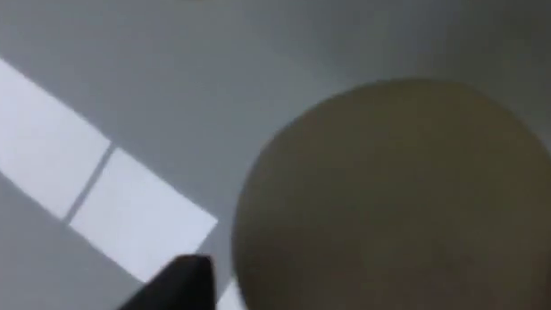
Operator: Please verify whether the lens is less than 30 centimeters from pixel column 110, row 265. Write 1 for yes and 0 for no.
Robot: 1
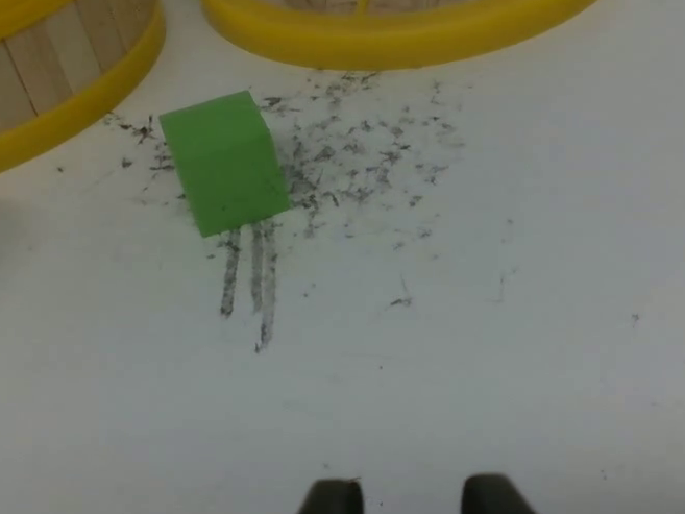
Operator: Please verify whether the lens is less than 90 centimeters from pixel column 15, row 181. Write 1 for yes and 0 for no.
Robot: 1
